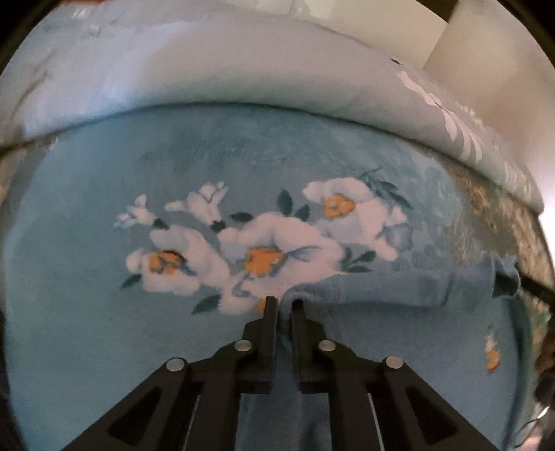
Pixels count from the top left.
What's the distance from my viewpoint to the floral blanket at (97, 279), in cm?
10.8 cm

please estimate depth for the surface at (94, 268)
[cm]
11.1 cm

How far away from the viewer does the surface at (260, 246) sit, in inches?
5.6 in

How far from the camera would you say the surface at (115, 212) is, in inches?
5.3 in

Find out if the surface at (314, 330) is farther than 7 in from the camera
no

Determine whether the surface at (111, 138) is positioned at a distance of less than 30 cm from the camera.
yes

